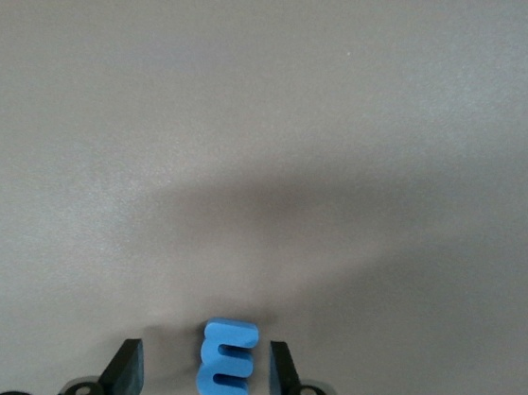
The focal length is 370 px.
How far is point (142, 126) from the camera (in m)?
0.164
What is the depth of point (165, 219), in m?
0.167
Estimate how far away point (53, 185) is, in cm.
16.7
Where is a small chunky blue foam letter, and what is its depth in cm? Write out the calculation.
Location: (226, 366)
Edge pixels: (200, 356), (253, 365)
Size in the image = sqrt((253 - 200)^2 + (365 - 356)^2) = 54 px
Physical size ≈ 2.4 cm
Depth = focal length * physical size / size in the image = 370 * 2.4 / 54 = 16.4 cm
